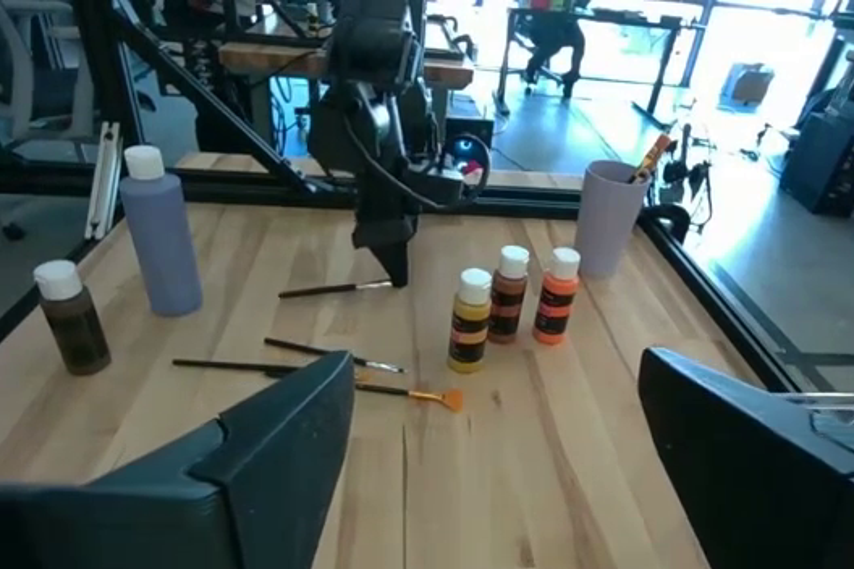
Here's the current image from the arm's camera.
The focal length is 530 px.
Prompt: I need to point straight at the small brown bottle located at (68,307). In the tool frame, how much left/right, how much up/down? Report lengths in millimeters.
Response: 322 millimeters to the left; 106 millimeters down

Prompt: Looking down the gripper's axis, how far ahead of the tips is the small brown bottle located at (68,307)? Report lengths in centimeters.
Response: 28.4 centimeters

